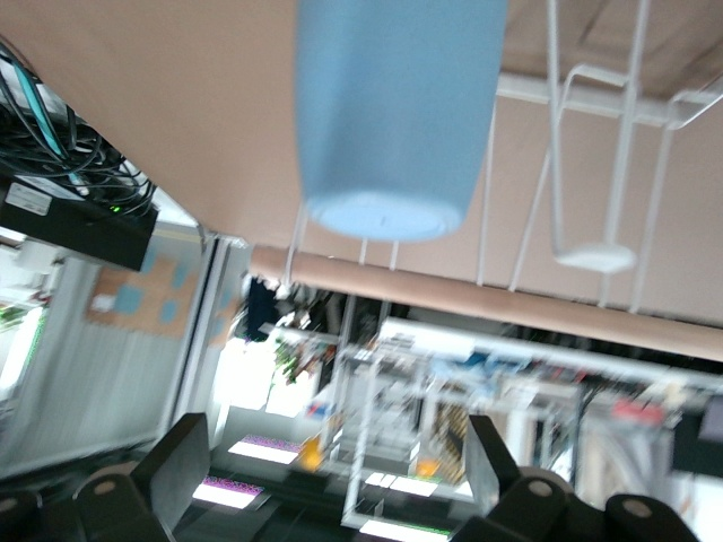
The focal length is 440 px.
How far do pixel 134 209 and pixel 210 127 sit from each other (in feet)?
1.147

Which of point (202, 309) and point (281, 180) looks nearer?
point (281, 180)

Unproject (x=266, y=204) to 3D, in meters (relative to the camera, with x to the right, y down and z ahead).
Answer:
(-0.143, -0.103, 0.632)

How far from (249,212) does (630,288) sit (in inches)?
24.25

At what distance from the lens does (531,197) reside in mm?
458

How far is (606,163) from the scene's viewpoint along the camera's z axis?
0.373 m

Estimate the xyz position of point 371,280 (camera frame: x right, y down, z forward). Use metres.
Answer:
(0.003, 0.002, 0.196)

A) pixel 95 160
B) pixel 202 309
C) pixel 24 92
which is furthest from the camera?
pixel 202 309

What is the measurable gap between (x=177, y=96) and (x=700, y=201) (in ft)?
1.612

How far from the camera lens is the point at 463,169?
0.426ft

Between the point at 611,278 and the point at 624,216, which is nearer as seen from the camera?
the point at 624,216

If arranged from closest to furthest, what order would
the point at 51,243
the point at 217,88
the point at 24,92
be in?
the point at 217,88 < the point at 24,92 < the point at 51,243

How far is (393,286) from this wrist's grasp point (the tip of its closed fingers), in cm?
7.0

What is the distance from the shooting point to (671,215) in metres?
0.440

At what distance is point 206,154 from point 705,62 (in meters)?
0.456

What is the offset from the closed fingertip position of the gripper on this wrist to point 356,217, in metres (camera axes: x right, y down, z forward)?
(0.008, -0.081, -0.021)

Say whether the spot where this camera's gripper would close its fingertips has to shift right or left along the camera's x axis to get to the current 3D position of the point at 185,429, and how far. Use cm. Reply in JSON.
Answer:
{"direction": "left", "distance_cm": 4.5}

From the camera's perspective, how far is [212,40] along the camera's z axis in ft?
1.022

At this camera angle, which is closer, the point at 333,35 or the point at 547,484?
the point at 547,484

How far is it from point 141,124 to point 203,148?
0.065m

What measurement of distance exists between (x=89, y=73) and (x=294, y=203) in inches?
10.97

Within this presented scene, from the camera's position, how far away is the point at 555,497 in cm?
10.1

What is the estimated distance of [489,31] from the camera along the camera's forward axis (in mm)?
137

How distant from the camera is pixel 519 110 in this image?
0.328 metres

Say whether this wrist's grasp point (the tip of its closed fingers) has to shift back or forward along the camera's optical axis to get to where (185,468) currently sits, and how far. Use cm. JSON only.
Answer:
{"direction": "back", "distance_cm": 3.3}

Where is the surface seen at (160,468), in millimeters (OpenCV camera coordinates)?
(-54, 51, 115)

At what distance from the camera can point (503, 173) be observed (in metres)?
0.422
